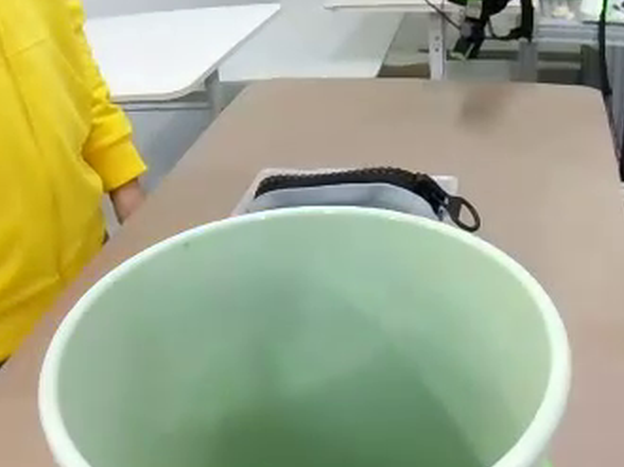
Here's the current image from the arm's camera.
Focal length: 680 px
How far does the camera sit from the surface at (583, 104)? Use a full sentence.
From where the picture was taken, the surface at (583, 104) is about 95.4 centimetres away.

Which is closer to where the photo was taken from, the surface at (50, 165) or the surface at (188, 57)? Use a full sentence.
In the depth comparison of the surface at (50, 165) and the surface at (188, 57), the closer one is the surface at (50, 165).

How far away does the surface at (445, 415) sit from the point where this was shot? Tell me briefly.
The surface at (445, 415) is at a depth of 13.1 centimetres.

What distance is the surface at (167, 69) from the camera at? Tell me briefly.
The surface at (167, 69) is at a depth of 137.5 centimetres.

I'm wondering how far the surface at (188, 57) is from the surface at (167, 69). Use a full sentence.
The distance from the surface at (167, 69) to the surface at (188, 57) is 6.6 centimetres.

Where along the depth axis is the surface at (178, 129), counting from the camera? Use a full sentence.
The image puts the surface at (178, 129) at a depth of 155.1 centimetres.

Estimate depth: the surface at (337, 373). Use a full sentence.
In camera coordinates, the surface at (337, 373) has a depth of 14.0 centimetres.

